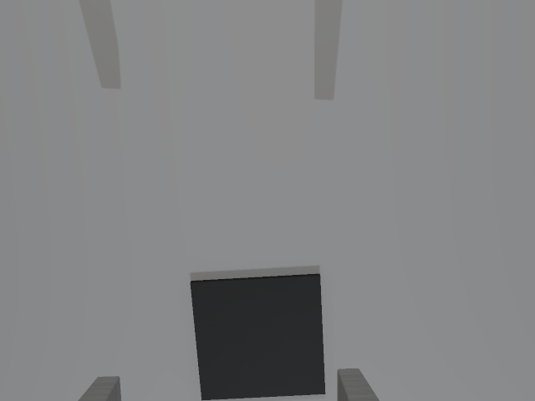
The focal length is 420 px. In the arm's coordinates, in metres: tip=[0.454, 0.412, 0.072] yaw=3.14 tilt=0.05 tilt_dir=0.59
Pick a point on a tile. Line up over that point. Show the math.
Tile: at (259, 337)
Where the gripper would land: (242, 313)
Gap right in the picture: about 0.008 m
Gap up in the picture: about -0.013 m
Picture right, in the arm's axes = (cos(yaw), sin(yaw)) = (cos(3.14), sin(3.14)) = (-1.000, 0.002)
Picture up, in the arm's axes = (-sin(yaw), cos(yaw)) = (-0.002, -1.000)
Move = gap right * picture right + gap up * picture up = 0.008 * (-1.000, 0.002) + (-0.013) * (-0.002, -1.000) = (-0.008, 0.013) m
New position = tip + move = (0.454, 0.412) + (-0.008, 0.013) = (0.446, 0.425) m
Length of the move = sqrt((-0.008)^2 + 0.013^2) = 0.015 m
Lined up to begin with (within 0.02 m)? 0.015 < 0.02, so yes
